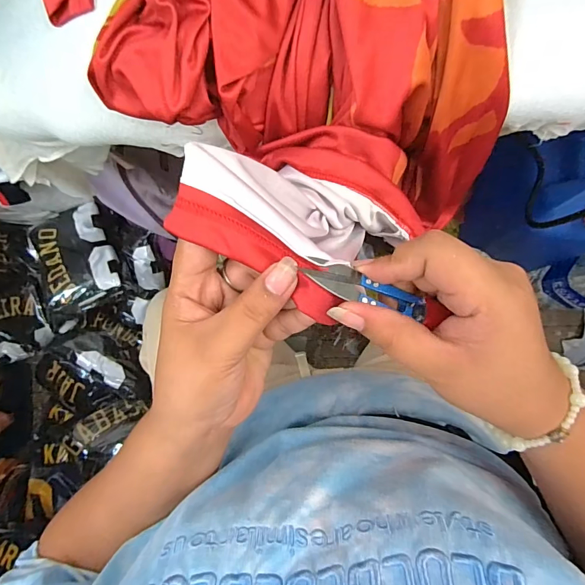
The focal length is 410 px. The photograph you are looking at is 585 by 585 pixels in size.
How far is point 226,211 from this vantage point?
0.696 ft

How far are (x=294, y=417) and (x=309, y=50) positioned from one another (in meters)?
0.298

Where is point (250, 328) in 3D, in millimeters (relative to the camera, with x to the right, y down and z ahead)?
(-22, 19, 214)

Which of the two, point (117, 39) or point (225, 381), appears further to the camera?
point (117, 39)

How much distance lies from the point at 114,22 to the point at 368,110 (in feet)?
0.605

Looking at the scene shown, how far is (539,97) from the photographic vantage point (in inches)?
11.92

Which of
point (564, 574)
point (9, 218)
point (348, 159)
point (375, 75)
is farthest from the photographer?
point (9, 218)

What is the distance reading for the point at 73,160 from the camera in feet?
1.820

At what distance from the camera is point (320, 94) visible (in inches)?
11.79

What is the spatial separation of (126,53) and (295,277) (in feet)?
0.665

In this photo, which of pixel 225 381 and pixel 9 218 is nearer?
pixel 225 381

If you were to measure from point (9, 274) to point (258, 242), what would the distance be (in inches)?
42.79

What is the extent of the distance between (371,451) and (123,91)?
30.7 cm

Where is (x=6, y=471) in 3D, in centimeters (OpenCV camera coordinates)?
(-69.6, 43.7, 99.5)

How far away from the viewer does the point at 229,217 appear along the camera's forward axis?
0.213 metres

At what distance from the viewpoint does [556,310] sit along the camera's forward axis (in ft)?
3.163

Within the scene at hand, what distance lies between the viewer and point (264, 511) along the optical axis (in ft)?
0.746

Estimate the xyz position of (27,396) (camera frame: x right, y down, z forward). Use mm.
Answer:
(-699, 273, 1079)

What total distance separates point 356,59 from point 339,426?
10.34 inches

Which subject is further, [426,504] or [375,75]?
[375,75]

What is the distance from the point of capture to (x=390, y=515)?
0.703 ft

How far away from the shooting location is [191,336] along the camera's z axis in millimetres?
219

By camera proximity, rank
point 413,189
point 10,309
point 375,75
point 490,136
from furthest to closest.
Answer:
point 10,309 > point 413,189 > point 490,136 > point 375,75
